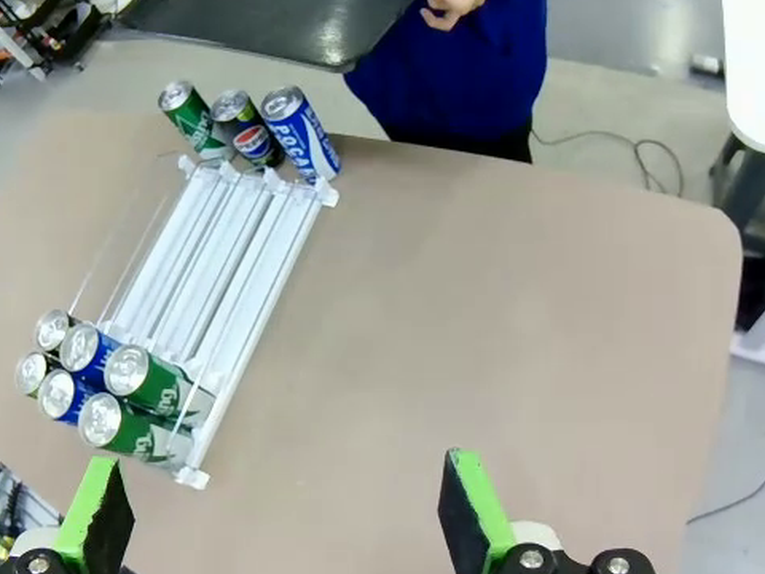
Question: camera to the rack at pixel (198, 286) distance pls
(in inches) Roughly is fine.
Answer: It's about 28 inches away.

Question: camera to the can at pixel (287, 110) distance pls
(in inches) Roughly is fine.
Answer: It's about 24 inches away.

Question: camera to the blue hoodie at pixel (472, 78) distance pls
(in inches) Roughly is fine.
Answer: It's about 31 inches away.

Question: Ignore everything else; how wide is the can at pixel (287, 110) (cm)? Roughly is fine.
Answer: My estimate is 5 centimetres.

